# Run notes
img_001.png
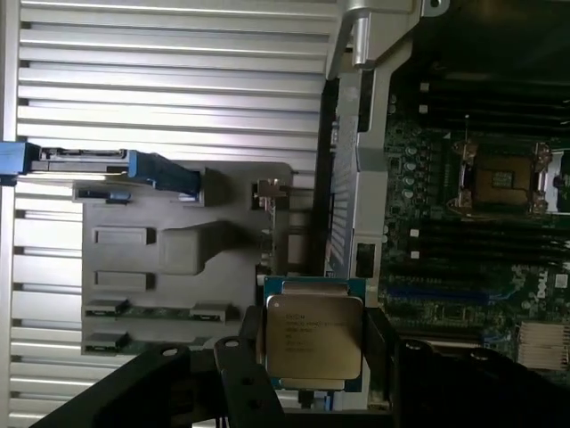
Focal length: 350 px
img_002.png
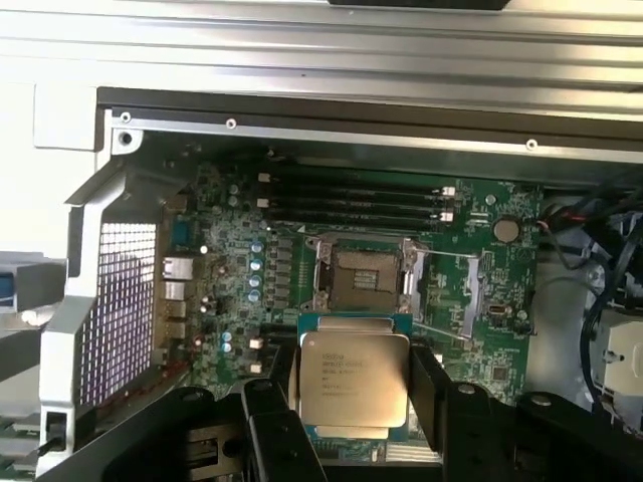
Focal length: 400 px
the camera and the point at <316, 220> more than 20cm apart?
Yes.
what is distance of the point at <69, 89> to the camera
18.6cm.
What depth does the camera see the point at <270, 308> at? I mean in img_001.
14.4cm.
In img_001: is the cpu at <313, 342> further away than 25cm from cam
No.
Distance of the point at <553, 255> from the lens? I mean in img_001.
34.0cm.
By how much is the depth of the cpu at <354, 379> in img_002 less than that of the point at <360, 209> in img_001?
5.3cm.
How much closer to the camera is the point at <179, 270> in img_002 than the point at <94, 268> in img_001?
5.2cm.
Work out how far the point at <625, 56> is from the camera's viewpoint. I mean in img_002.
32.9cm.
